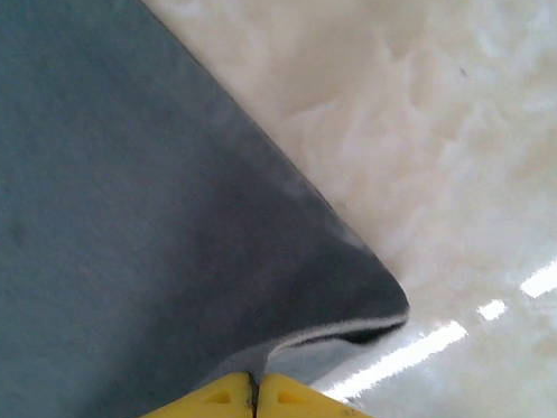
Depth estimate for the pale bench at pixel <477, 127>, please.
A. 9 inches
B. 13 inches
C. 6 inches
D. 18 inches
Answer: C.
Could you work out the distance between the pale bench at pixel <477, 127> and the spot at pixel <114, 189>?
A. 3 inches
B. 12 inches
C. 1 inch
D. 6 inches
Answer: D.
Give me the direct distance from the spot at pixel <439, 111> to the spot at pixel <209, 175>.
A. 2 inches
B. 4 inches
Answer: B.
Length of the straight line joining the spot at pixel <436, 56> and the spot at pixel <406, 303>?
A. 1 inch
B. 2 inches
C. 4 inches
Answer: C.
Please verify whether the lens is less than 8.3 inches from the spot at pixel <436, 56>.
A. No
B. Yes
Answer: B.
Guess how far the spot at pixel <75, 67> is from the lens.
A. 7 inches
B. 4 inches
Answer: A.
